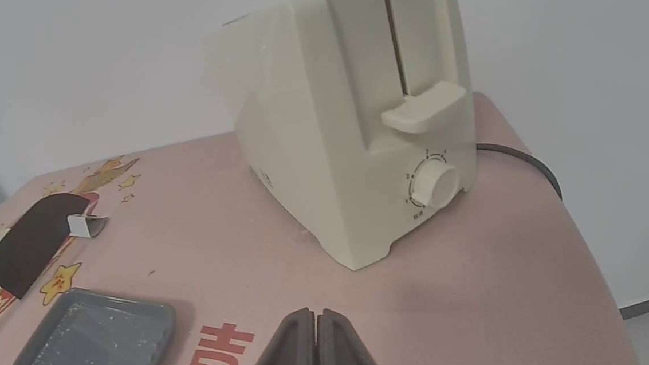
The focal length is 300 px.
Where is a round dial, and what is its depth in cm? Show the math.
Pixel: (435, 182)
Opposite edges: (422, 205), (447, 163)
Size in the image = sqrt((447 - 422)^2 + (205 - 163)^2) = 49 px
True size ≈ 2.8 cm
Distance = focal length * true size / size in the image = 300 * 2.8 / 49 = 17.1 cm
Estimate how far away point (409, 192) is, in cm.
17.0
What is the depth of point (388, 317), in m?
0.150
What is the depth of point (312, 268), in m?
0.194
